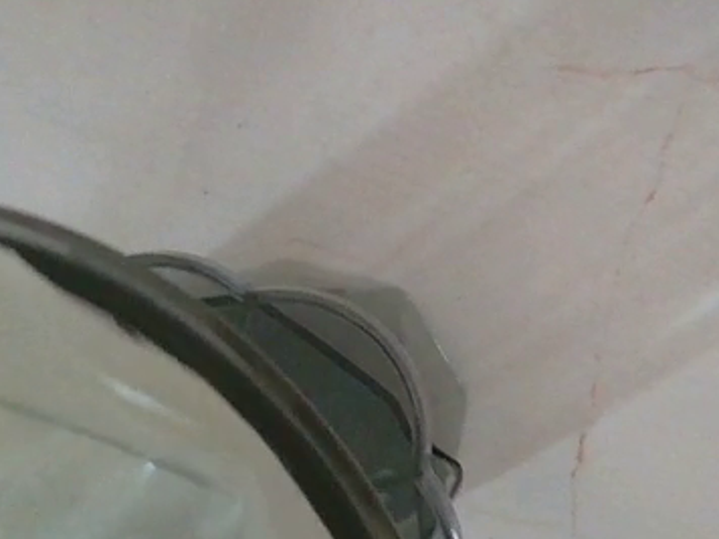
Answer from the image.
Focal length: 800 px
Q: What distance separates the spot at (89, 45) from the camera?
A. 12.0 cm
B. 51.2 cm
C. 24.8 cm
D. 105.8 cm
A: C.
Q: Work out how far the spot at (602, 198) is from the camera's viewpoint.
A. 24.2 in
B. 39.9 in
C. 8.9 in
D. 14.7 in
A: C.
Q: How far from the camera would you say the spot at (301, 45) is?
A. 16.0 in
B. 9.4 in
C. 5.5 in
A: B.
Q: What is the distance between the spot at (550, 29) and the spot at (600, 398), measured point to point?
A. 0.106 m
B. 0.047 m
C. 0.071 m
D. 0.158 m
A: A.
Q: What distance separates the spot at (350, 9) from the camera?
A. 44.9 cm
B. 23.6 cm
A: B.
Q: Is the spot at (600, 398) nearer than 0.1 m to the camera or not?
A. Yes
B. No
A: B.
